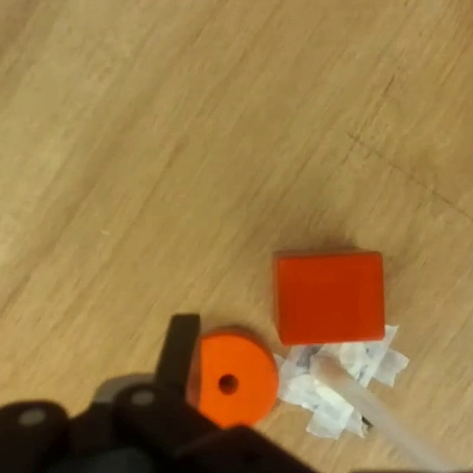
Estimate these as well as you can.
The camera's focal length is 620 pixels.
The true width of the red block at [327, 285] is 0.034 metres.
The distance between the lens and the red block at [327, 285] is 0.190 metres.
